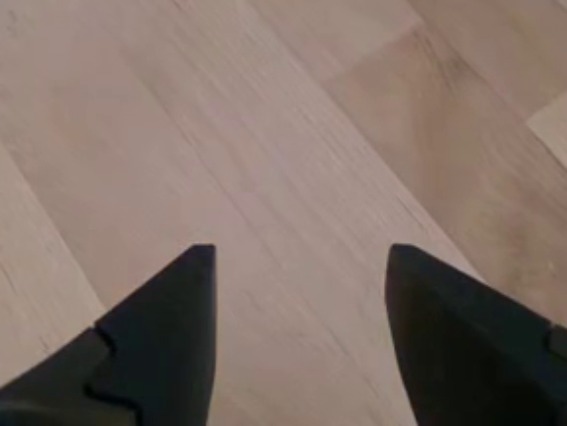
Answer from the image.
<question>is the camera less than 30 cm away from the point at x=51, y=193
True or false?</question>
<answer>true</answer>
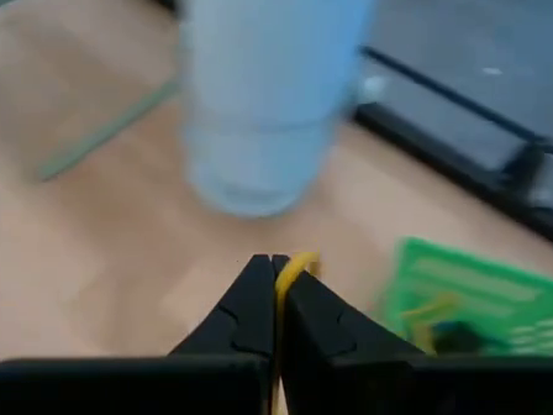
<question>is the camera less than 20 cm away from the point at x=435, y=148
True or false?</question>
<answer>false</answer>
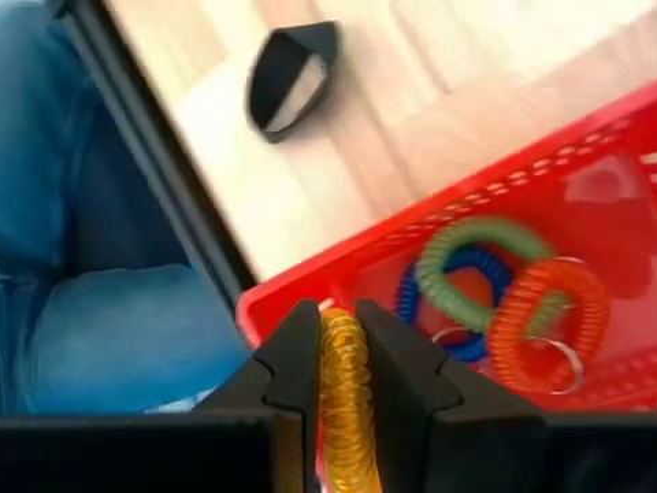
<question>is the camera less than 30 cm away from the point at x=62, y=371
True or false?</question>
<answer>false</answer>
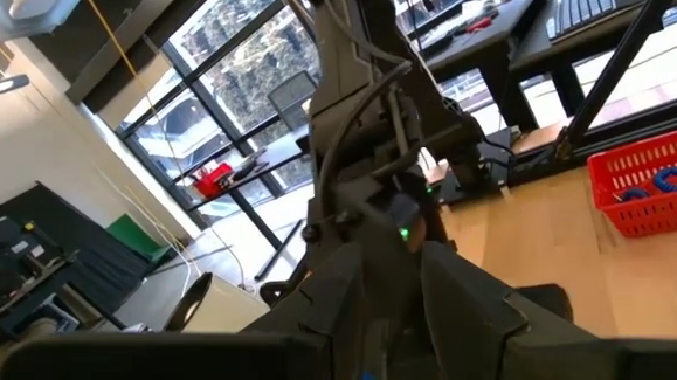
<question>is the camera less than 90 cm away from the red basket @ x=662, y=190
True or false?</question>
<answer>true</answer>
